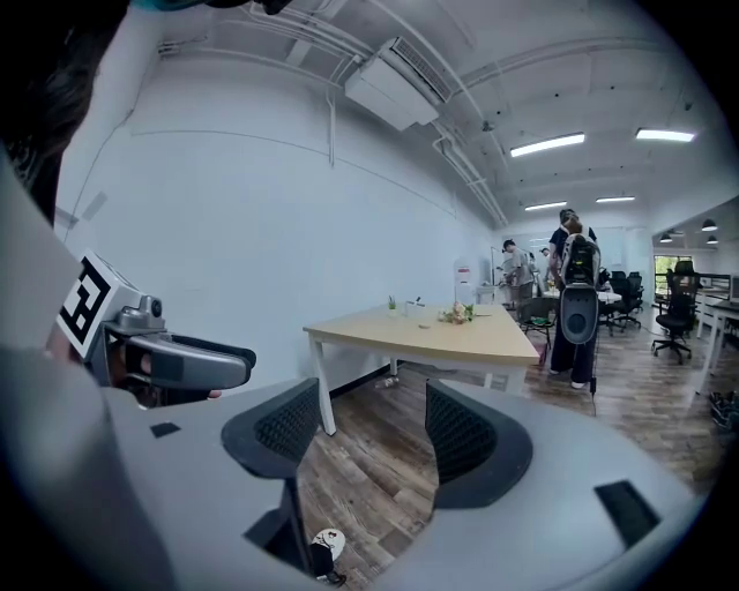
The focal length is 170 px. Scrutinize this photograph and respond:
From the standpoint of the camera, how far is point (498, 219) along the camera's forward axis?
4.47 metres

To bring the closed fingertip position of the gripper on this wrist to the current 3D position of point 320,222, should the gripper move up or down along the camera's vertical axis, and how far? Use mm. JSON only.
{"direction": "up", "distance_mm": 635}

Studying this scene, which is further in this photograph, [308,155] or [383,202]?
[383,202]

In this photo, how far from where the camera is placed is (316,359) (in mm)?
931

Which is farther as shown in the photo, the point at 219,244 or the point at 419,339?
the point at 219,244

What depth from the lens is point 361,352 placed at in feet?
5.30

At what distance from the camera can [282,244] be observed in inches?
44.65

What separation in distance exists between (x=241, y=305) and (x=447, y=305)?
1.48 m

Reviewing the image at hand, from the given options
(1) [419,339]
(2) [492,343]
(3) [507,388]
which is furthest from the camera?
(1) [419,339]

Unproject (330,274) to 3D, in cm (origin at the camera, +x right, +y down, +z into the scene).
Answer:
(-30.2, -16.6, 139.5)

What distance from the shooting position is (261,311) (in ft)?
3.47

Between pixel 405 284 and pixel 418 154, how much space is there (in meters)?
2.20

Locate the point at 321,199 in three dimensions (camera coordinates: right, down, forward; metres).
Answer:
(-0.383, -0.791, 1.315)

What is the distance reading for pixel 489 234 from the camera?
16.201ft

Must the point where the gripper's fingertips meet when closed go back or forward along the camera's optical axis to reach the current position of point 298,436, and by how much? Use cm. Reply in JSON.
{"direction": "back", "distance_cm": 4.0}

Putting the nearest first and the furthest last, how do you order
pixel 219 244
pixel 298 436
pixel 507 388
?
pixel 298 436 → pixel 507 388 → pixel 219 244

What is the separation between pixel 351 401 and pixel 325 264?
117.5cm

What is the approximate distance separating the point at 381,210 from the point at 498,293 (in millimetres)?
2921

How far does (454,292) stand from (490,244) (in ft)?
12.04

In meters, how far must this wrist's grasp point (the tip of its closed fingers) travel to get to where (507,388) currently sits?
0.59

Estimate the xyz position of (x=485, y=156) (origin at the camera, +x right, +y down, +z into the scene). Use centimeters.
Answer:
(272.7, -320.7, 294.9)

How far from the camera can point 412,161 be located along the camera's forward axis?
2.19 m

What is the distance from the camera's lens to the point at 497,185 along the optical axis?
3836mm

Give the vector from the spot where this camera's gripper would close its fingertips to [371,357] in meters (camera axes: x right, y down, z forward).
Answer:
(0.040, 0.580, 1.589)

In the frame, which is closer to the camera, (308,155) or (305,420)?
(305,420)

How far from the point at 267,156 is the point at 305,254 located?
0.83 m

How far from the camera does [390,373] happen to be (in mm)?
1790
